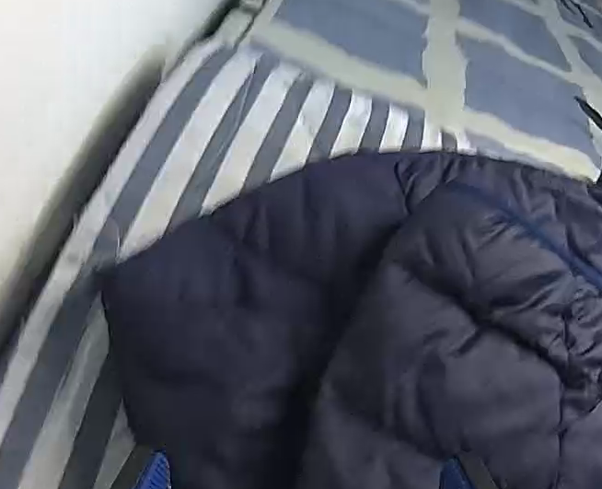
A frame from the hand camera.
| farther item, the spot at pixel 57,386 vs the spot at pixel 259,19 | The spot at pixel 259,19. |
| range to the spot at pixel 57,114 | 7.5 in. |
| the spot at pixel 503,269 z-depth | 9.3 in. |
